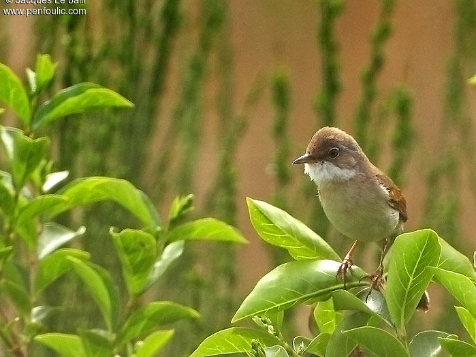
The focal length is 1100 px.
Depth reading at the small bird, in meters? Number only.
0.505
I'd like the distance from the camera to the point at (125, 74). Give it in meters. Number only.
0.602
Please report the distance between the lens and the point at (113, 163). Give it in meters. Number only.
0.615
